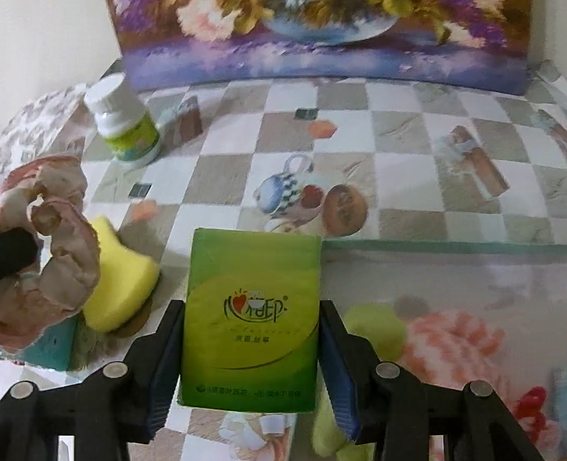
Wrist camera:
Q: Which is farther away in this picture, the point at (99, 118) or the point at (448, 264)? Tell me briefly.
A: The more distant is the point at (99, 118).
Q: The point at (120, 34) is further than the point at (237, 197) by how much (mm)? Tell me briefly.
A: Estimated 75 mm.
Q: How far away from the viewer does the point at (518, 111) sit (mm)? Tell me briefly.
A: 330 mm or so.
